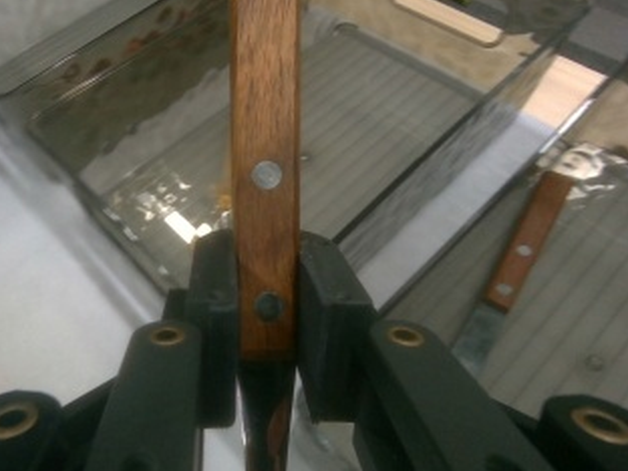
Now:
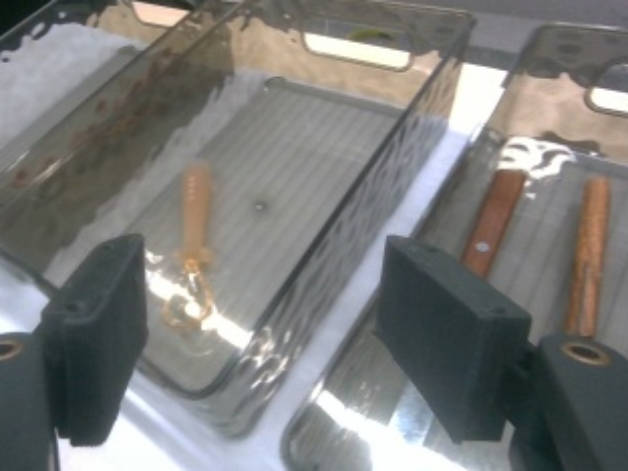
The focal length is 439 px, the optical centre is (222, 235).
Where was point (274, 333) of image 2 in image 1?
hidden
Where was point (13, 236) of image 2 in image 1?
[56, 134]
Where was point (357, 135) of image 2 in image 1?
[419, 106]
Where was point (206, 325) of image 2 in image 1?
hidden
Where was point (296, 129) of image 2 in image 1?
[358, 85]
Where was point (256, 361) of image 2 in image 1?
hidden
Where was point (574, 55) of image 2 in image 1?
out of view
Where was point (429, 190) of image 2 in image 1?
[480, 179]
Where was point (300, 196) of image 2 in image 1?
[347, 156]
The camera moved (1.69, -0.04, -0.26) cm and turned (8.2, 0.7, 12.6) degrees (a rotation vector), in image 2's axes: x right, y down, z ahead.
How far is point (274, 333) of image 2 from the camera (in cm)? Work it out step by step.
Match in image 1: hidden, so can't triangulate
Depth by eye ~ 17.9 cm
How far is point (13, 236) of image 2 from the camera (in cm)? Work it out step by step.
Match in image 1: (56, 134)
Lens distortion: small
Corrected for the turn = (56, 134) rotated by (-8.2, -0.7, -12.6) degrees = (42, 236)
Shift in x = 42 - 13 = 29 px
Pixels from centre = 42 - 222 = -180 px
Depth = (focal length * move right - pixels from centre * move ahead) / shift = (439 * 1.69 - (-180) * (-0.26)) / 29 = (741.91 - 46.8) / 29 = 695.11 / 29 = 24.0 cm
